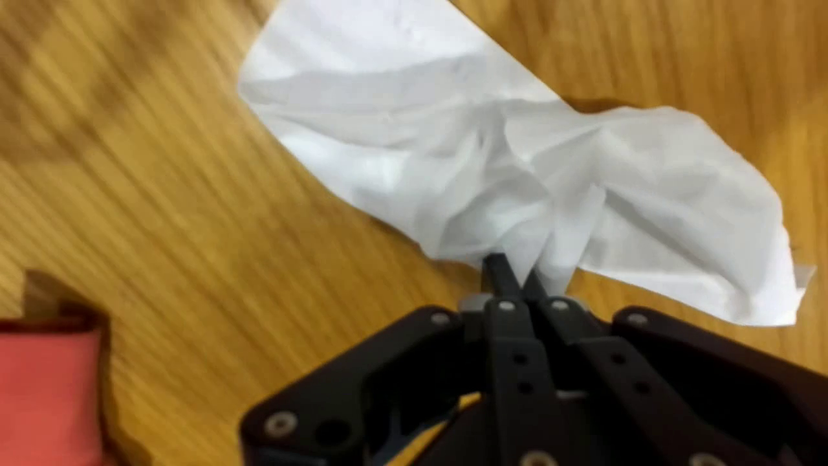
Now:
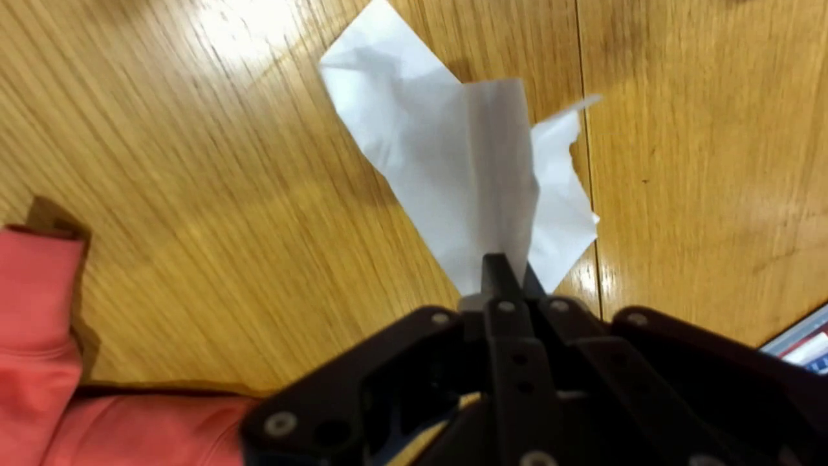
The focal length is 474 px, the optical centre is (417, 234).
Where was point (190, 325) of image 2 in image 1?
hidden
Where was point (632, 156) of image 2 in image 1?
out of view
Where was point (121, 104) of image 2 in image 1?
[109, 112]
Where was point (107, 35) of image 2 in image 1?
out of view
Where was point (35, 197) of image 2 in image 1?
[26, 272]
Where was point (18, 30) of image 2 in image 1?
out of view
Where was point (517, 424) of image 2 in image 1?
on the gripper
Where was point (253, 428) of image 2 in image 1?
on the gripper
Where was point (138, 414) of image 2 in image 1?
out of view
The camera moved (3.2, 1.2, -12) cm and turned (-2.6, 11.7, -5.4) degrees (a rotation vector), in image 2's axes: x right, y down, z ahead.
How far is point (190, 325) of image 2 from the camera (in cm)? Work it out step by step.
Match in image 1: hidden, so can't triangulate
Depth by eye ≈ 33.2 cm
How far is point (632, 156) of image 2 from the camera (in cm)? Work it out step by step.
Match in image 1: out of view, so can't triangulate
Depth by eye ≈ 30.7 cm
